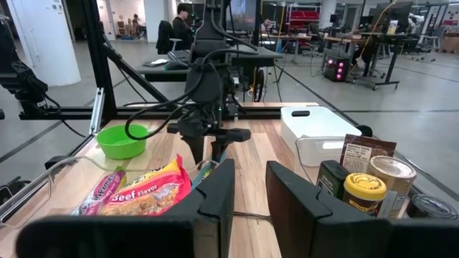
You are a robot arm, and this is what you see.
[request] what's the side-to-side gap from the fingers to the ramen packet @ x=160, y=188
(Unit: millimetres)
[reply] 94 mm left
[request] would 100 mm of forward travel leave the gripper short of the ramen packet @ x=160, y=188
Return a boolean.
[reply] True
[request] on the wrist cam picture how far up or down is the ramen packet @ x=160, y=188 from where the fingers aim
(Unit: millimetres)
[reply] 108 mm down
